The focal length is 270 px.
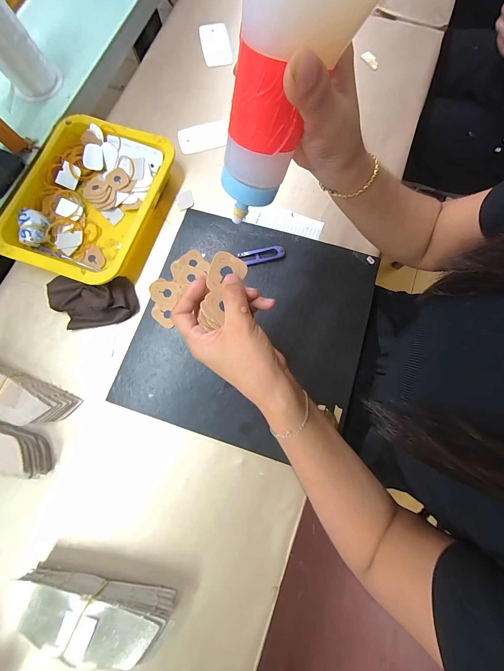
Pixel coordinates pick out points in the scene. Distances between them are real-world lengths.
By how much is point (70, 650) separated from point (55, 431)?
0.713ft

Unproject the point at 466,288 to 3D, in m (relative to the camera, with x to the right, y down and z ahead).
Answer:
(0.181, -0.042, 0.218)

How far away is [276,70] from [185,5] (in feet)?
2.119

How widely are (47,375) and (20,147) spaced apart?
348mm

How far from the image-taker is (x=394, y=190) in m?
0.254

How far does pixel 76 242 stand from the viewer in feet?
1.372

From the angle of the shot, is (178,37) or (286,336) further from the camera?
(178,37)

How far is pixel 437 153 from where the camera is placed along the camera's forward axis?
0.529 m

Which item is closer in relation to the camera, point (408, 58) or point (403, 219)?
point (403, 219)

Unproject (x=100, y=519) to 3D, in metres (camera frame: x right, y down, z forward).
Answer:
(-0.190, 0.226, 0.384)

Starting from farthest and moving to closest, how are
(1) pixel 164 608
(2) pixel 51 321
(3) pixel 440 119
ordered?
(3) pixel 440 119
(2) pixel 51 321
(1) pixel 164 608

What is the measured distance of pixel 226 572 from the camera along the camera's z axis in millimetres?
370

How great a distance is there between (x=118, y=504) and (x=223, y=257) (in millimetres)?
347

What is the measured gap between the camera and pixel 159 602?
0.358m

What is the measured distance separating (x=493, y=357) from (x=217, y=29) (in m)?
0.721

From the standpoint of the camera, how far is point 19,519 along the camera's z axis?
0.391m

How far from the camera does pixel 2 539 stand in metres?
0.389

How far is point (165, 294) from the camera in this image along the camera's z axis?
1.256 feet

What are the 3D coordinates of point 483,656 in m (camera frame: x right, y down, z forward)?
(0.126, 0.171, 0.165)

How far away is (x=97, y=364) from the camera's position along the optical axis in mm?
408

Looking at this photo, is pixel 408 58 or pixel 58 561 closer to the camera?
pixel 58 561

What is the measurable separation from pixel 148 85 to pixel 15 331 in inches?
18.57

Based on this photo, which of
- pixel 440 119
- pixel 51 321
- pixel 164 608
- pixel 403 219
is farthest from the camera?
pixel 440 119
